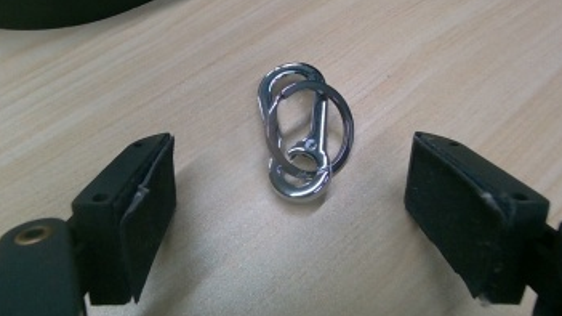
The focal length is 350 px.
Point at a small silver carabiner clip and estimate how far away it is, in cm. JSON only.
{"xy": [301, 193], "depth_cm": 10.5}
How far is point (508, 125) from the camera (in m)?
0.123
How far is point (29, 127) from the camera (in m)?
0.119
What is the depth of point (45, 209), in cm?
10.6
